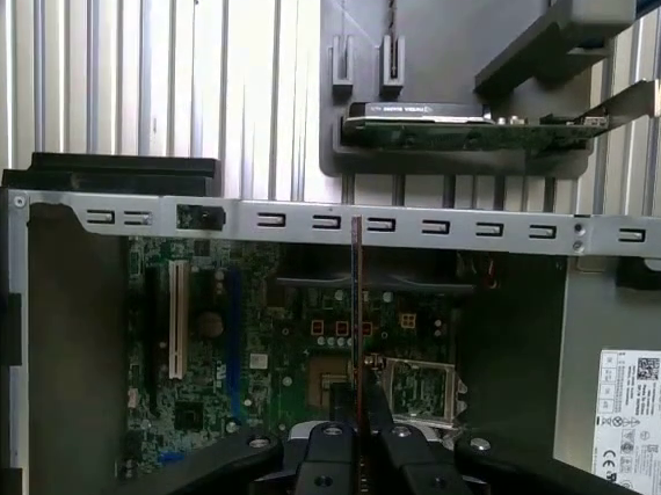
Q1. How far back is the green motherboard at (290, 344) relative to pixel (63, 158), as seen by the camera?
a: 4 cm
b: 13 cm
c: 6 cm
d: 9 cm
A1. b

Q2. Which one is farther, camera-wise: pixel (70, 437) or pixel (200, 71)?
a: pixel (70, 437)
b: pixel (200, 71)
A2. b

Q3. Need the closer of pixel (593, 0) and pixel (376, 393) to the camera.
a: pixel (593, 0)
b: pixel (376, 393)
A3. b

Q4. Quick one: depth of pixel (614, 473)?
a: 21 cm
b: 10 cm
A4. a

